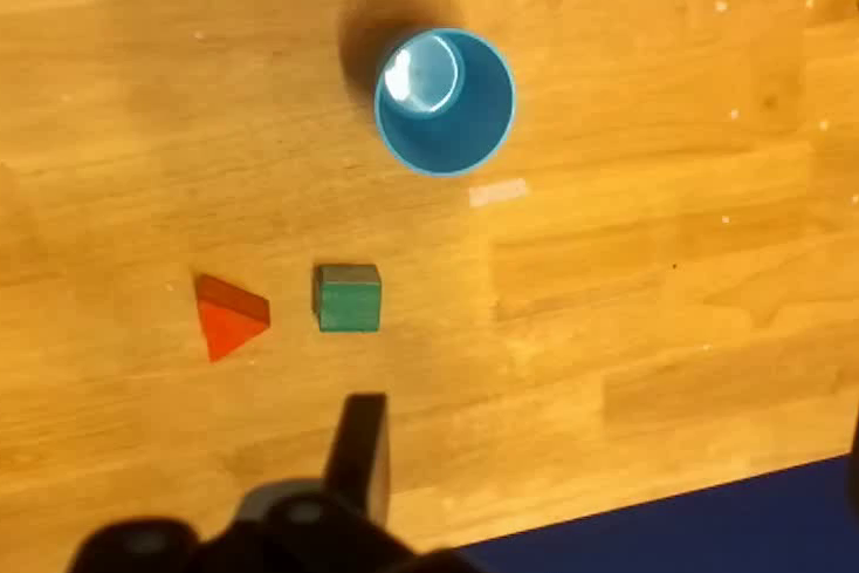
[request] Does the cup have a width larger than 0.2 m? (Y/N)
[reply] N
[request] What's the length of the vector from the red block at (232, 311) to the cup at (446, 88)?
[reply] 0.193 m
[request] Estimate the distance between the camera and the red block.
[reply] 0.546 m
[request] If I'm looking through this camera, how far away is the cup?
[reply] 0.523 m
